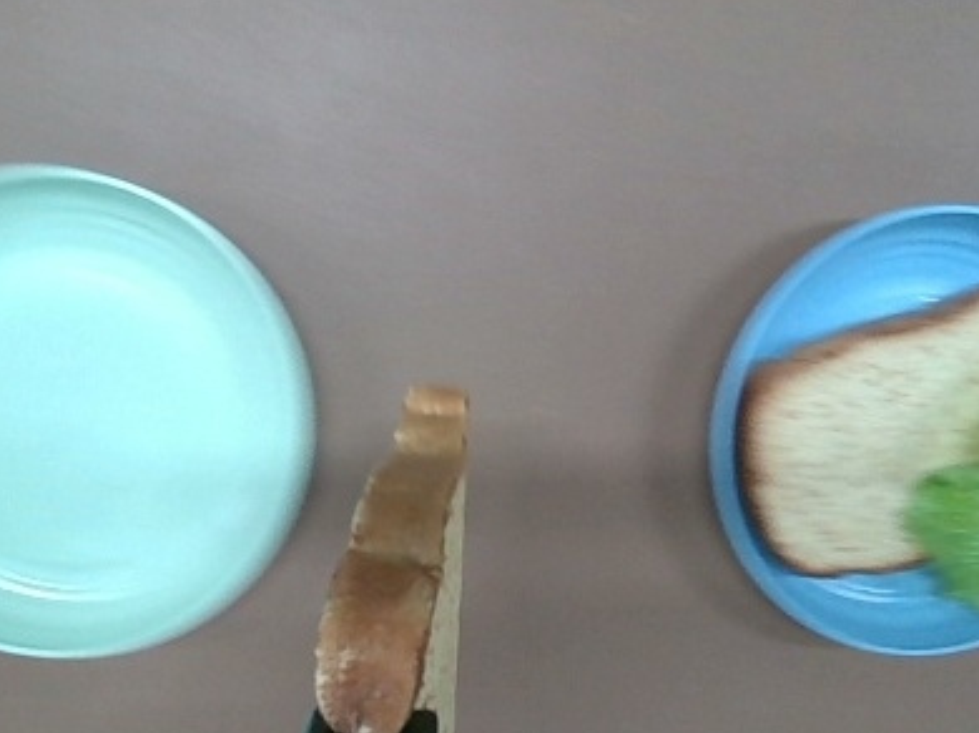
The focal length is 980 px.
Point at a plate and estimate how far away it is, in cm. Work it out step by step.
Location: (51, 407)
Opposite edges: (47, 166), (47, 653)
Size in the image = 653 - 166 = 487 px
Physical size ≈ 20.1 cm
Distance = focal length · physical size / size in the image = 980 · 20.1 / 487 = 40.4 cm
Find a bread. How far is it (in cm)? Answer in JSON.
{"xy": [869, 407], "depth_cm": 41.4}
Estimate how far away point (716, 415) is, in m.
0.416
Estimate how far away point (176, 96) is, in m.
0.397
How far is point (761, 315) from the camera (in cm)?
40.6
